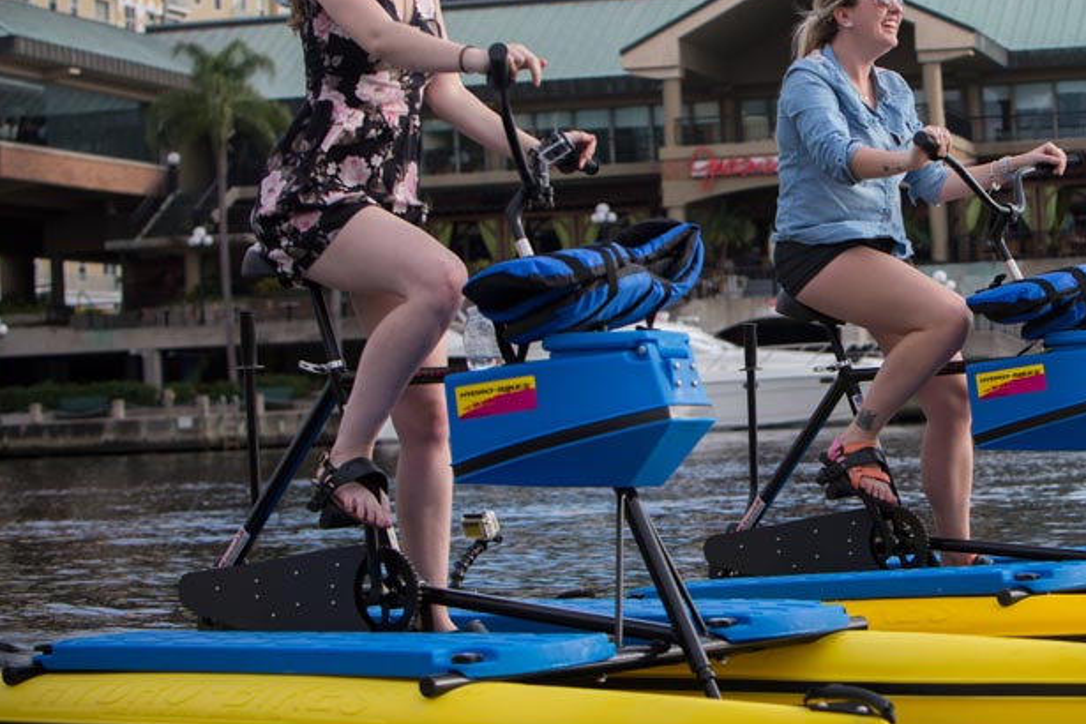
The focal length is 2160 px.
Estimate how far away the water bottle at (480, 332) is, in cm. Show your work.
Edge pixels: (469, 304), (485, 367)
True size ~ 22.6 cm
Apparent size = sqrt((485 - 469)**2 + (367 - 304)**2) = 65 px
Depth = focal length * true size / apparent size = 2160 * 22.6 / 65 = 751.0 cm
